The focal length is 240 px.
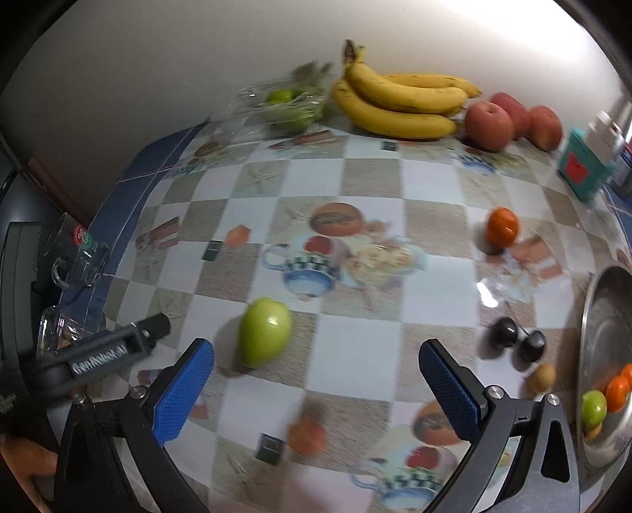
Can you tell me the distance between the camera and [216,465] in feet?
0.482

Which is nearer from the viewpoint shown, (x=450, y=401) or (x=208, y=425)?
(x=450, y=401)

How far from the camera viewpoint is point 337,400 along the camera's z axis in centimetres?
16.1

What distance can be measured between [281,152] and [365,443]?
0.335 metres

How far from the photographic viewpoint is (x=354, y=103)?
0.261 meters

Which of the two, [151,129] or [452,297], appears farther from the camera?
[151,129]

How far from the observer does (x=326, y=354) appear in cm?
17.9

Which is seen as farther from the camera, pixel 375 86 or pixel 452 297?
pixel 375 86

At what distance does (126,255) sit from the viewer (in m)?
0.288

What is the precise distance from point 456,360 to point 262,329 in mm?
148

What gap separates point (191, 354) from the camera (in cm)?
8.9

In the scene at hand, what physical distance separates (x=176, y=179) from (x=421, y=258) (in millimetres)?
371

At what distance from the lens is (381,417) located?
14.9cm

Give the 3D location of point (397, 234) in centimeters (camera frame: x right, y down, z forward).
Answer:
(7.6, -3.4, 21.1)

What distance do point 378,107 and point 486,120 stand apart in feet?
0.476

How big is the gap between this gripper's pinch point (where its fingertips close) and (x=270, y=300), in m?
0.060

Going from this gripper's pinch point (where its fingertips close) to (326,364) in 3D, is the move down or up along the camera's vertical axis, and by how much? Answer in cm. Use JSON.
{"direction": "down", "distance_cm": 3.4}

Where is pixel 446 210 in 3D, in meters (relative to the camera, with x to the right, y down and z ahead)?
(0.131, -0.061, 0.210)

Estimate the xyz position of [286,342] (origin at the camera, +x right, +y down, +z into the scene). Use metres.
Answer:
(-0.021, 0.053, 0.174)

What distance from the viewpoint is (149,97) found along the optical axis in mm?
365

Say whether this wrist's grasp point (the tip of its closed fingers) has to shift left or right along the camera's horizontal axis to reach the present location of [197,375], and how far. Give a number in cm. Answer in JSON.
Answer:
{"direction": "left", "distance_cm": 5.2}

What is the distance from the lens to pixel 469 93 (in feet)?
0.718

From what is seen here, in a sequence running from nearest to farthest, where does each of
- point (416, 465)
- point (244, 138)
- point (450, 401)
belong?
point (450, 401) < point (416, 465) < point (244, 138)

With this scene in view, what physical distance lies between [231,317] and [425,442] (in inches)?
7.67

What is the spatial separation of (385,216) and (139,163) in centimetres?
59.0

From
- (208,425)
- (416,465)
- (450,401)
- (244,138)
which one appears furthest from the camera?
(244,138)

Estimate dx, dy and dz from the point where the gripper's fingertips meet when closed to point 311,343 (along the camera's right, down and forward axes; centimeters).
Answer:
(-0.4, 2.0, 5.6)
